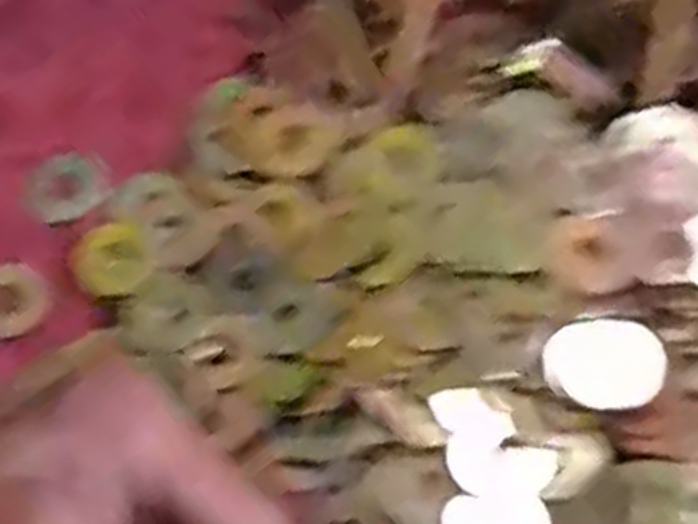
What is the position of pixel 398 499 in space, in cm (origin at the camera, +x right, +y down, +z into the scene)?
(1.4, 6.9, 33.6)

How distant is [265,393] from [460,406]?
0.057 metres

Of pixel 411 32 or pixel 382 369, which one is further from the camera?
pixel 411 32

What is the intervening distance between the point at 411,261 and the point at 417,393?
0.040 meters

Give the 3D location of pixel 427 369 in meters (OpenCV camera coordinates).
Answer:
(0.023, 0.031, 0.334)

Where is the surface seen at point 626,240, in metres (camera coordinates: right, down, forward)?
(0.082, -0.006, 0.342)

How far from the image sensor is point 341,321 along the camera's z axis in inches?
13.47

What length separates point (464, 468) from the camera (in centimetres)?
33.5

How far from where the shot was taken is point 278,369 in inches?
13.33

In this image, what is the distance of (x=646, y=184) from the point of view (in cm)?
35.2

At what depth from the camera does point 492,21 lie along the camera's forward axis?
37.9 cm

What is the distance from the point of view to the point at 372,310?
34.1 cm

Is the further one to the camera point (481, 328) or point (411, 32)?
point (411, 32)

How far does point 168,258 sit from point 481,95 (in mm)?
112

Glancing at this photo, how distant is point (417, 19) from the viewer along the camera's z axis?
1.243ft

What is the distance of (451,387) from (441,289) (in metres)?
0.029

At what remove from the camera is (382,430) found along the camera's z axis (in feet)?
1.104

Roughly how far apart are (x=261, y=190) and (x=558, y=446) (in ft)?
0.394

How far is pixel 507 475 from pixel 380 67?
0.446 feet

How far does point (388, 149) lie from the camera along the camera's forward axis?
1.185ft
